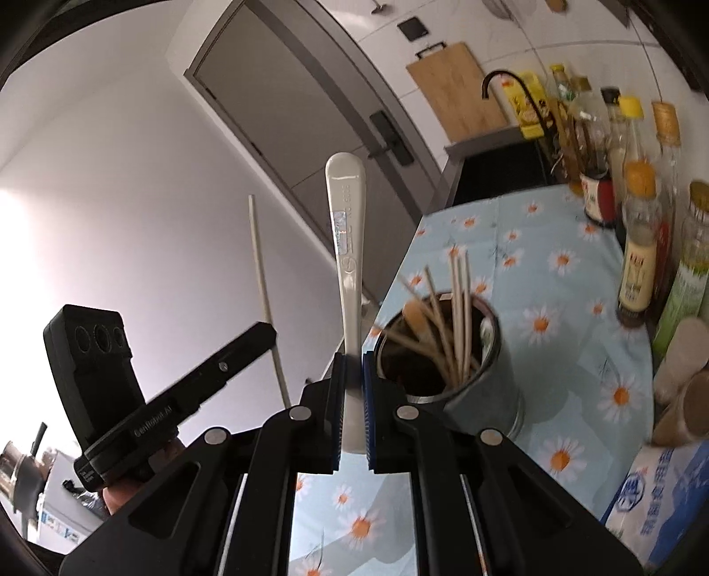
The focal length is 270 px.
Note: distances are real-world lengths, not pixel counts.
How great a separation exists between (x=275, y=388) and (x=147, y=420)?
1551mm

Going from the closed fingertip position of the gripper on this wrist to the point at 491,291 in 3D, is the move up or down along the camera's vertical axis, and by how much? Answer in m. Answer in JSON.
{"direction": "up", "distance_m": 0.040}

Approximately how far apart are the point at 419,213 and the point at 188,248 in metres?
1.191

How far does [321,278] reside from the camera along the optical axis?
182.4 centimetres

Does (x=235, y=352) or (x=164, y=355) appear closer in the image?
(x=235, y=352)

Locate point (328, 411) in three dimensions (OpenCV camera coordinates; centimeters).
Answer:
(-0.8, 3.8, 8.2)

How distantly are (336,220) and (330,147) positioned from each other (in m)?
1.296

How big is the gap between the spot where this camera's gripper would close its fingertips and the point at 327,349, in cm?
173.7

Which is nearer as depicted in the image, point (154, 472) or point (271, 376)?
point (154, 472)

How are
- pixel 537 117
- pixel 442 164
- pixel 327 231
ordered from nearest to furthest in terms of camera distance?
pixel 537 117 < pixel 442 164 < pixel 327 231

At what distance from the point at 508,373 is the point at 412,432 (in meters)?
0.164

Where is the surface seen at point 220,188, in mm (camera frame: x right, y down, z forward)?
(-745, -596, 1328)

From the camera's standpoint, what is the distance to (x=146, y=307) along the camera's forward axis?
1.021 m

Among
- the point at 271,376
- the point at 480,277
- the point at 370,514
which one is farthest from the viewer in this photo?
the point at 271,376

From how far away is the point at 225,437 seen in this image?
0.064 m

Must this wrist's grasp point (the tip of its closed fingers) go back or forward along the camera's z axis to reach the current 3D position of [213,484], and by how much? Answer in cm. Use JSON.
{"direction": "back", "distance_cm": 8.1}

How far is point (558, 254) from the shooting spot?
1.154 feet

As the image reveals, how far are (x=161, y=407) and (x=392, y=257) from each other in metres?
1.593

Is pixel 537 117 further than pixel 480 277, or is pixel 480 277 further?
pixel 537 117

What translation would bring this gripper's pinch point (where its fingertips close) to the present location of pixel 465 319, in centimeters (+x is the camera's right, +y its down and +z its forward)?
(9.3, -1.5, 8.2)

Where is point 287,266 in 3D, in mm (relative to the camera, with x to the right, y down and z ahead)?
(-397, -169, 1642)

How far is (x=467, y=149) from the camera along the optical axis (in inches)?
34.36

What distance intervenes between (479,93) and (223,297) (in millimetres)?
1499

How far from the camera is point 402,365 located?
0.231m

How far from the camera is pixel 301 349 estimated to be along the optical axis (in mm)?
1673

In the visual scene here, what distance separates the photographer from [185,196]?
1183 millimetres

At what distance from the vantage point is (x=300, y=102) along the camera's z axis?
1050 mm
